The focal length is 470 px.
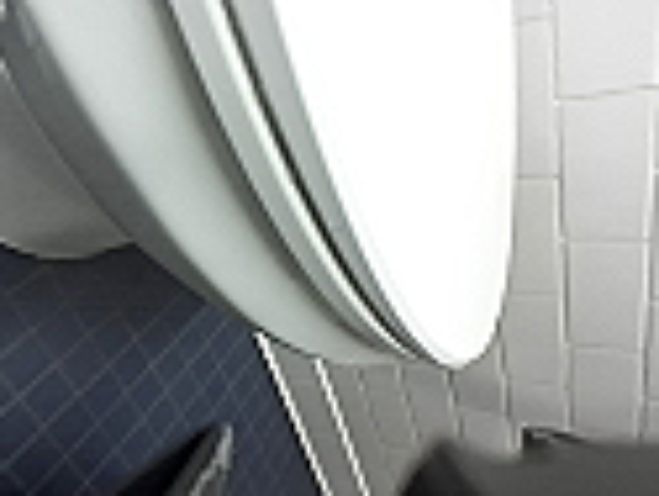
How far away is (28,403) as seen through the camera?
50.2 centimetres

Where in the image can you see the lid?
(403,145)

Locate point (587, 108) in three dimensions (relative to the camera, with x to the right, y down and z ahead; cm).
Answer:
(26.2, -14.2, 51.1)

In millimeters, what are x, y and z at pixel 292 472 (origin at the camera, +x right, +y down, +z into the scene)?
(-76, 459, 949)

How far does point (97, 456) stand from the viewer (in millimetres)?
572

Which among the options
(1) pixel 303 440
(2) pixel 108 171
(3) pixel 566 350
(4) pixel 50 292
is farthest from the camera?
(1) pixel 303 440

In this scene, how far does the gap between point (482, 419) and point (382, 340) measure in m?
0.63

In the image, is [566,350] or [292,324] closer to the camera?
[292,324]

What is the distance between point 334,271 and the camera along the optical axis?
0.676 ft

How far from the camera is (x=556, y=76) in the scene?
51.0cm

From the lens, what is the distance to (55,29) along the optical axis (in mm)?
155

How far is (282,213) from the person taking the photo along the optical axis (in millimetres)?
185

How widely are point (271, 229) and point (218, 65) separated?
75 millimetres

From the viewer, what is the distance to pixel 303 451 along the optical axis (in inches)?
39.03

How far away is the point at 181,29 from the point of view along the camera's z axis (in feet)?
0.49

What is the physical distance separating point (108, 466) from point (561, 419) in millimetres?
638

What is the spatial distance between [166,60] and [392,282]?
130 mm

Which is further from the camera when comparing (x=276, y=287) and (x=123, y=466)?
(x=123, y=466)
